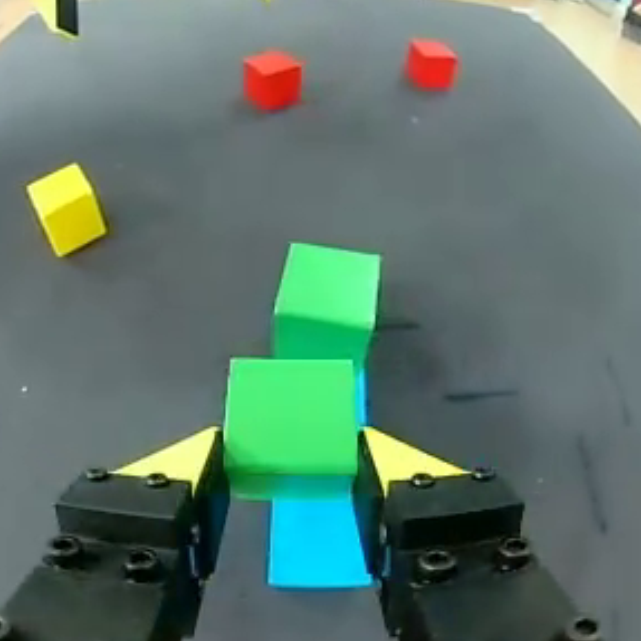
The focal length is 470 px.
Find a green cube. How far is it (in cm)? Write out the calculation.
Location: (324, 313)
Opposite edges: (278, 299), (376, 308)
Size in pixels = √((376 - 278)² + (308 - 299)²) = 98 px
Physical size ≈ 2.9 cm
Distance from the camera = focal length × physical size / size in pixels = 470 × 2.9 / 98 = 13.9 cm
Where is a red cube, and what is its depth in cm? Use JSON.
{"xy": [271, 72], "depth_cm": 29.6}
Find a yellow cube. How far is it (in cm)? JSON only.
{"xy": [65, 202], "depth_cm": 20.7}
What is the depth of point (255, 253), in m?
0.231
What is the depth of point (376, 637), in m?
0.121
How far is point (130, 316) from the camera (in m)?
0.203
